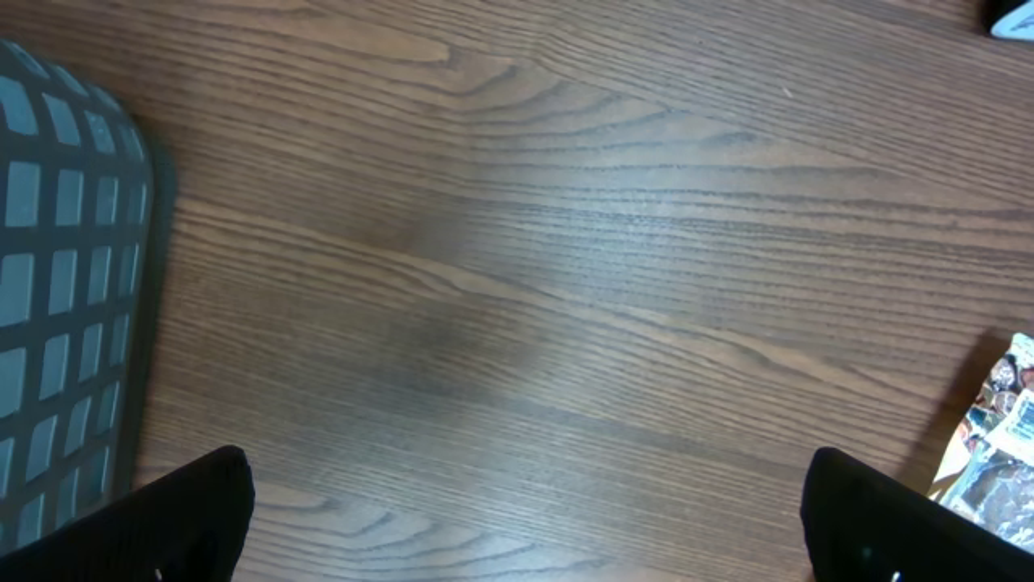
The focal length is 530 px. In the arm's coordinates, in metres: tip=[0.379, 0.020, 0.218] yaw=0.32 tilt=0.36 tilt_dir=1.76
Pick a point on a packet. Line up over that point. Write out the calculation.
Packet: at (981, 485)
Where the gripper would land: (499, 312)
Error right in the image: about 0.319 m
Error up in the image: about -0.112 m
Image right, in the arm's axes = (cos(yaw), sin(yaw)) = (cos(0.32), sin(0.32)) = (0.949, 0.315)
Image up, in the arm's axes = (-sin(yaw), cos(yaw)) = (-0.315, 0.949)
Move = error right * image right + error up * image up = 0.319 * (0.949, 0.315) + (-0.112) * (-0.315, 0.949) = (0.338, -0.006) m
Goal = tip + move = (0.379, 0.020) + (0.338, -0.006) = (0.717, 0.014) m
Length of the move = sqrt(0.338^2 + (-0.006)^2) = 0.338 m
Lined up already (within 0.02 m)? 0.338 >= 0.02, so no
